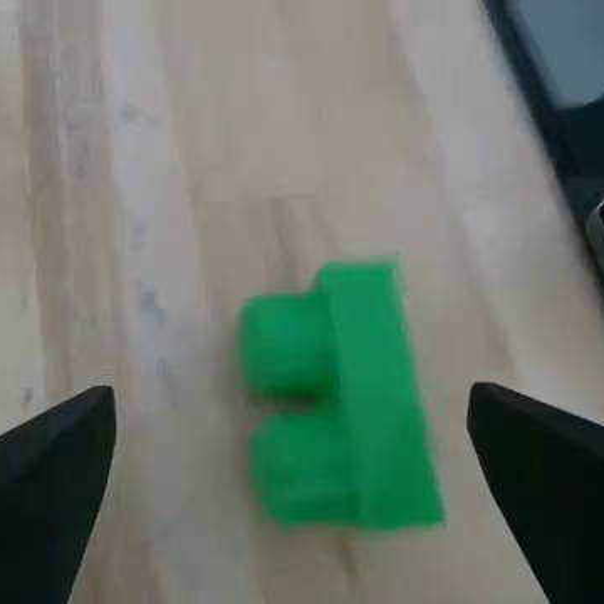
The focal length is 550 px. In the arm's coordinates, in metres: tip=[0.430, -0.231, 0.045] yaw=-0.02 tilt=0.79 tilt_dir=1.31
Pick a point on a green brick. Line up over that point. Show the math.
Green brick: at (344, 400)
Going straight down, the gripper lands at: (263, 421)
Gap right in the image ≈ 0.017 m
Gap up in the image ≈ 0.003 m
Image right, in the arm's axes = (cos(yaw), sin(yaw)) = (cos(-0.02), sin(-0.02)) = (1.000, -0.020)
Image up, in the arm's axes = (-sin(yaw), cos(yaw)) = (0.020, 1.000)
Move = gap right × image right + gap up × image up = 0.017 × (1.000, -0.020) + 0.003 × (0.020, 1.000) = (0.017, 0.003) m
Goal = tip + move = (0.430, -0.231) + (0.017, 0.003) = (0.447, -0.228) m
Length of the move = √(0.017² + 0.003²) = 0.017 m
Lined up before moving (within 0.02 m)? 0.017 < 0.02, so yes
